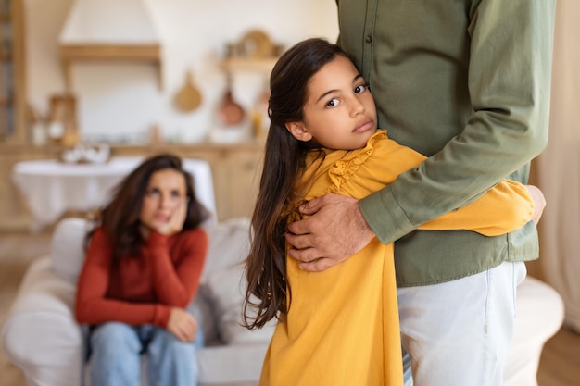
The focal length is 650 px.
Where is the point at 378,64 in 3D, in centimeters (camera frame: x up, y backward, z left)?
(23, -116, -16)

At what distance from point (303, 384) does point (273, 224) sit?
290 mm

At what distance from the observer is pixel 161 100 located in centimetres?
655

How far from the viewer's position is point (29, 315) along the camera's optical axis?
6.75ft

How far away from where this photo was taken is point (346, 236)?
3.54 feet

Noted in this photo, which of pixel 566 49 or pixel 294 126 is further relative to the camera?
pixel 566 49

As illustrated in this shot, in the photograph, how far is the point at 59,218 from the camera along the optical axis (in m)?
6.27

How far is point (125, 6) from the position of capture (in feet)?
19.8

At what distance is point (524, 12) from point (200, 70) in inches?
231

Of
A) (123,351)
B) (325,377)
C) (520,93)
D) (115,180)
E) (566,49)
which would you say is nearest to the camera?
(520,93)

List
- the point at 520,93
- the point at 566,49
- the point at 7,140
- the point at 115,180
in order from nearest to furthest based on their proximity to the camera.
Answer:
the point at 520,93, the point at 566,49, the point at 115,180, the point at 7,140

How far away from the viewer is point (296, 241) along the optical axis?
1154 mm

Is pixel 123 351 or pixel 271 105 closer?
pixel 271 105

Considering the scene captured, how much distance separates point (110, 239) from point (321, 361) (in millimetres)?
1432

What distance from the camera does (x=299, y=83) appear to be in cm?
120

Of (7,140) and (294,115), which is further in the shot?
(7,140)

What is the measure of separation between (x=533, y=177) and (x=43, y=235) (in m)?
4.44

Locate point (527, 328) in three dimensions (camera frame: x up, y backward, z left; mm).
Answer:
(-437, -2113, -767)

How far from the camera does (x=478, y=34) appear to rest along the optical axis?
0.97m

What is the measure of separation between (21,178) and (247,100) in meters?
2.79

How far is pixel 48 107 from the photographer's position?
6445 millimetres

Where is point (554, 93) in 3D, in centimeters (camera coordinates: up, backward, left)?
(53, -347, -140)

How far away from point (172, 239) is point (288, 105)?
55.5 inches
